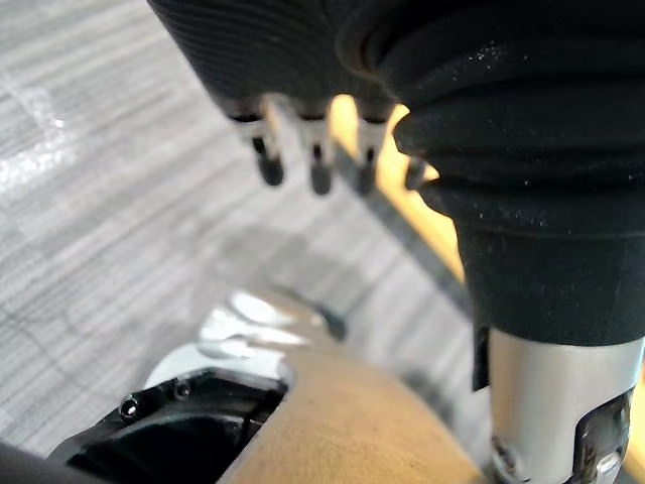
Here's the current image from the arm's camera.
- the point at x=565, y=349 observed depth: 2.4 inches
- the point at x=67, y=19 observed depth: 21.3 inches
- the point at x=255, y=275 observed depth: 21.6 inches
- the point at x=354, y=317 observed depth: 23.3 inches
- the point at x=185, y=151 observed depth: 21.8 inches
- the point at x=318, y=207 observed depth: 24.1 inches
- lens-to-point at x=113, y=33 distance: 22.1 inches
